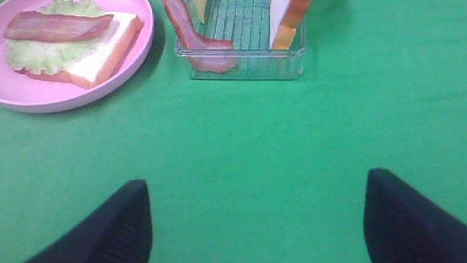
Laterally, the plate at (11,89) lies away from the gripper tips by 25.3 cm left.
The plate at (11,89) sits 46.2 cm from the camera.
